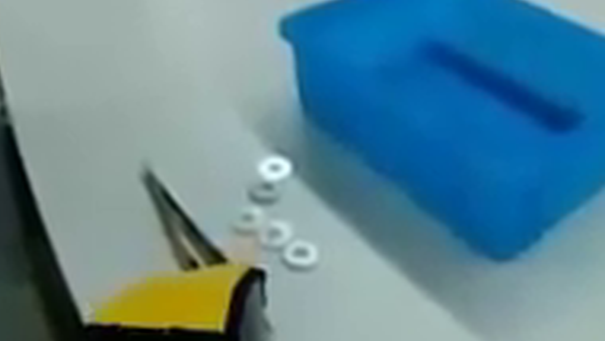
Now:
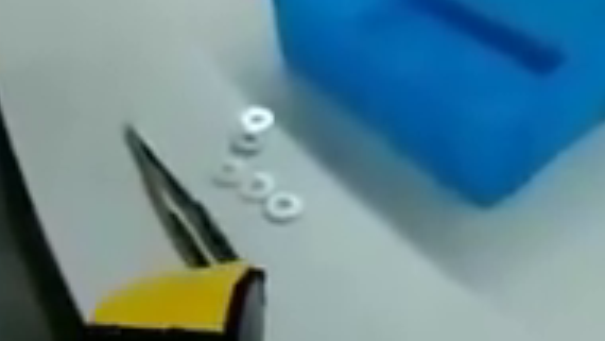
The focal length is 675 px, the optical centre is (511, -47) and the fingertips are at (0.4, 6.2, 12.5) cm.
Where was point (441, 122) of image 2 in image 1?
[457, 176]
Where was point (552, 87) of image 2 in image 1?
[568, 145]
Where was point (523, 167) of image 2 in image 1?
[538, 223]
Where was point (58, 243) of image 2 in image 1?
[70, 273]
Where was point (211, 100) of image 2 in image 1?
[230, 147]
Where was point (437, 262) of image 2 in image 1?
[453, 314]
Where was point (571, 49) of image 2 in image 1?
[588, 109]
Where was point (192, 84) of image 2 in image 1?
[211, 131]
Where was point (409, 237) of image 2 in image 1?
[425, 288]
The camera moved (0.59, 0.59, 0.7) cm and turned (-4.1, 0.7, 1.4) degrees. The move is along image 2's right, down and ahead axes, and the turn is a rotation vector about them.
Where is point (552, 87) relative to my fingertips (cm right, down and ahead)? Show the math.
Match in image 1: (568, 145)
Lens distortion: too large to triangulate
Estimated depth ≈ 25.3 cm
Right of the camera = (x - centre x) · depth / focal length = (552 - 511) · 25.3 / 675 = 1.5 cm
Down from the camera = (y - centre y) · depth / focal length = (87 - (-47)) · 25.3 / 675 = 5.0 cm
Offset = (right, down, depth) - fingertips = (1.5, 5.0, 25.3) - (0.4, 6.2, 12.5) = (1.1, -1.2, 12.8) cm
Is that point where the fingertips would close? no
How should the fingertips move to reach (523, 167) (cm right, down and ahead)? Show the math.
Match in image 1: (538, 223)
Lens distortion: too large to triangulate
Estimated depth ≈ 26.5 cm
Right of the camera ≈ 0.5 cm
Down from the camera ≈ 8.7 cm
Offset = (right, down, depth) - fingertips = (0.5, 8.7, 26.5) - (0.4, 6.2, 12.5) = (0.1, 2.5, 14.0) cm
Is that point where the fingertips would close? no
